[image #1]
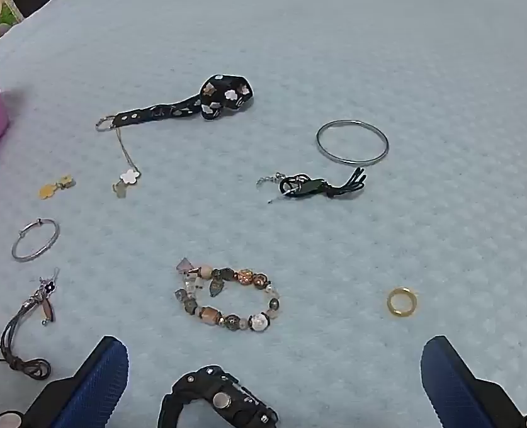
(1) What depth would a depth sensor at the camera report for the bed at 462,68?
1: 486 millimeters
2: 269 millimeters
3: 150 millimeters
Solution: 1
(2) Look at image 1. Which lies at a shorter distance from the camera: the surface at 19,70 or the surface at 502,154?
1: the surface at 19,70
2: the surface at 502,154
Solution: 2
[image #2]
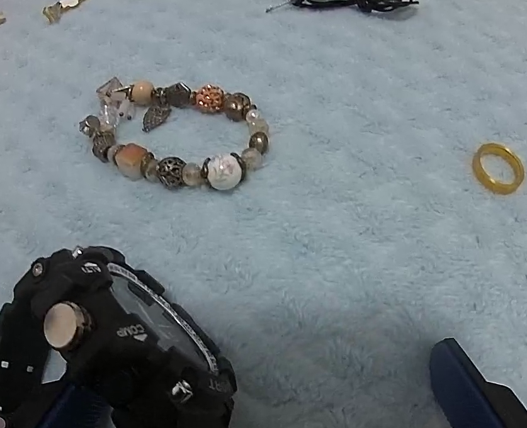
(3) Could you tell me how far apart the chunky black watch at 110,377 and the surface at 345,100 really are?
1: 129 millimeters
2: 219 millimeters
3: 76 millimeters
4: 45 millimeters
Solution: 1
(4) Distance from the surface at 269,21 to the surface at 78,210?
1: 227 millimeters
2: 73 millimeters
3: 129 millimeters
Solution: 3
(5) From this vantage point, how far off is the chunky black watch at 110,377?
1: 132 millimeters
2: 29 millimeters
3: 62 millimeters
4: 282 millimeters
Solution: 3
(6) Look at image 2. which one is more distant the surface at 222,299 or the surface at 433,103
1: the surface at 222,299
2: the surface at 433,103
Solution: 2
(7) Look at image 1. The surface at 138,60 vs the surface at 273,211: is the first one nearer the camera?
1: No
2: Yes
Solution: 1
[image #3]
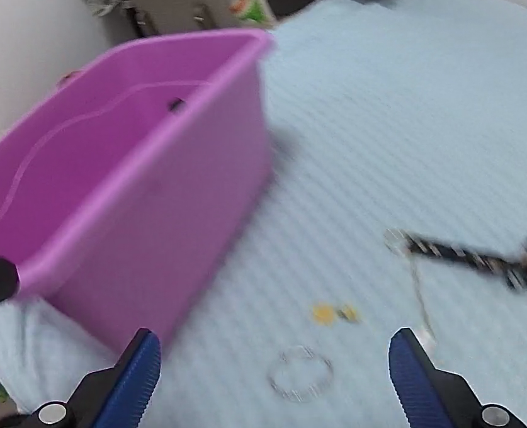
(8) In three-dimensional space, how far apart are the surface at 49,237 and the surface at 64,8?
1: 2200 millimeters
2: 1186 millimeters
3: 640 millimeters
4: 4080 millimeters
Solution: 2
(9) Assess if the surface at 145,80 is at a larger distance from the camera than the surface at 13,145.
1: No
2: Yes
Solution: 2
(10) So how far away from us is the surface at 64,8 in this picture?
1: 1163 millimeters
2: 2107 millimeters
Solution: 1
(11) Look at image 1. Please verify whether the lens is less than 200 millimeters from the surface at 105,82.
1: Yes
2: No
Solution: 2
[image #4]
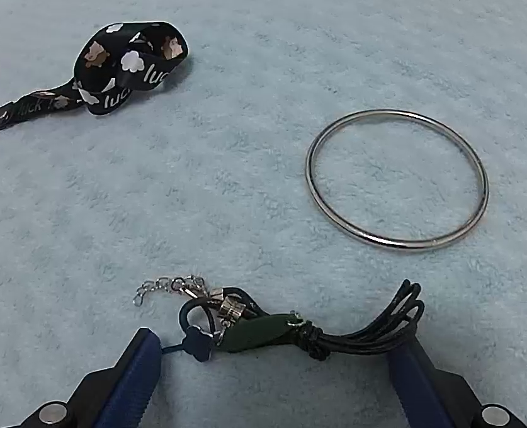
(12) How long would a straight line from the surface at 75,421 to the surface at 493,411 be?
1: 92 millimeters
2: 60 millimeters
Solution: 1
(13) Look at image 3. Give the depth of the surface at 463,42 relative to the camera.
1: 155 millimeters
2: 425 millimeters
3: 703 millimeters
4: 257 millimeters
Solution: 3
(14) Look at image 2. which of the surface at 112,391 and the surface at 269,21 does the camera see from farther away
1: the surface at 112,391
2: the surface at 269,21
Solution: 2
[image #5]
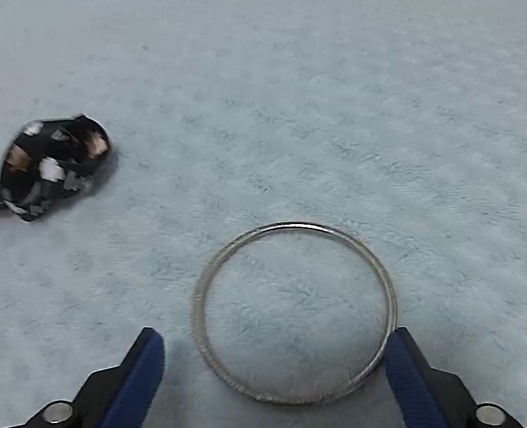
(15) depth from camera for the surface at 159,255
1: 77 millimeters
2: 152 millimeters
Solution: 2
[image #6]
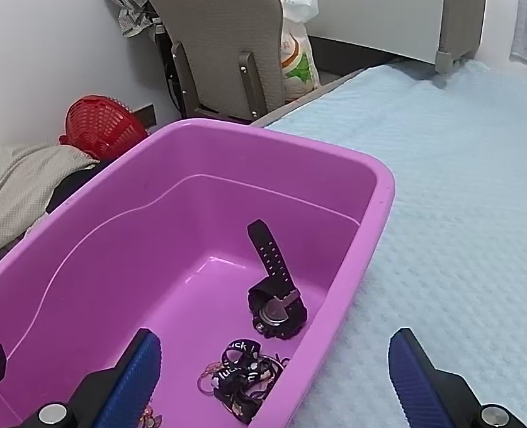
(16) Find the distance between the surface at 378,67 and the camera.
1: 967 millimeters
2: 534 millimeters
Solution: 1
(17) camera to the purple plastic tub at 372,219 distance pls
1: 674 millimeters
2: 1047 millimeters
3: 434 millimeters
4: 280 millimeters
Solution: 4
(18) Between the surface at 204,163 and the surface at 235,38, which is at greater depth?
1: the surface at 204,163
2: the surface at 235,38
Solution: 2
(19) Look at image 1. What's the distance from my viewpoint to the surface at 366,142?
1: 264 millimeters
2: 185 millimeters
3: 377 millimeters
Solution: 3
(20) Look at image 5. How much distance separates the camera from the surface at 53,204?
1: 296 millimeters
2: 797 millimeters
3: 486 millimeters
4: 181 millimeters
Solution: 4
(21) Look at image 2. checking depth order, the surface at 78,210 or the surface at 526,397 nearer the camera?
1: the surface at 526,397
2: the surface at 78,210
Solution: 1
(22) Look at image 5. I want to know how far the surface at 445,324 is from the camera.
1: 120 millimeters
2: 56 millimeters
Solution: 1
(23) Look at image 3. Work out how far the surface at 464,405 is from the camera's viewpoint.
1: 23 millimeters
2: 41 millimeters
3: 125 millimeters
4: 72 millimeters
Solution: 4
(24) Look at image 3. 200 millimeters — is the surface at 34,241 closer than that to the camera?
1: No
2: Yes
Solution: 1
